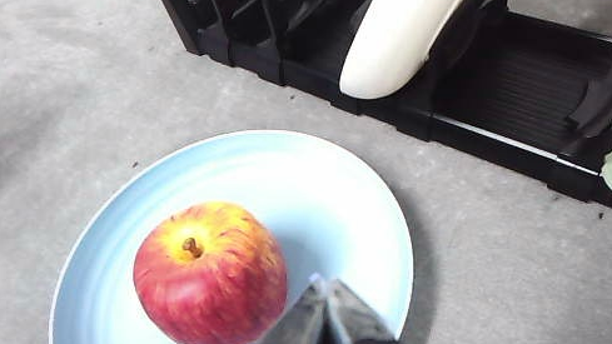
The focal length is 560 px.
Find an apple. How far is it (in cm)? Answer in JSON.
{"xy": [210, 275], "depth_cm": 24.7}
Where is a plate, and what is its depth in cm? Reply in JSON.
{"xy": [329, 214], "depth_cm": 33.8}
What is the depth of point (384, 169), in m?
0.36
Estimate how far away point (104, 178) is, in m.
0.39
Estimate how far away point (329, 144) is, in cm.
34.3
